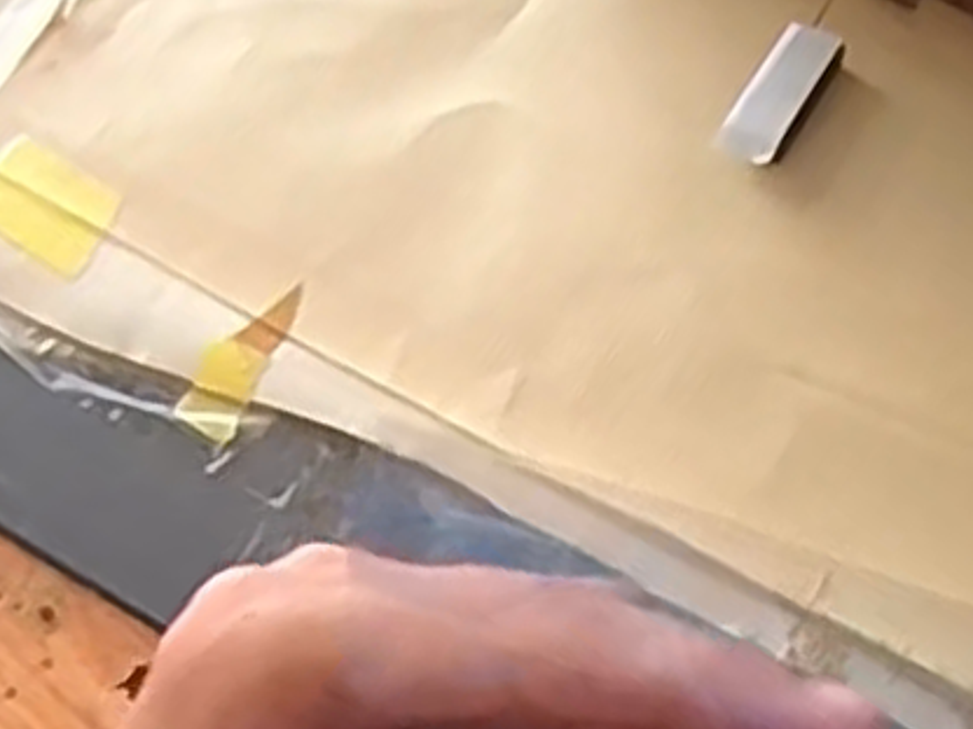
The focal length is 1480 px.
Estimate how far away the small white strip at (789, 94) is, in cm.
29.8
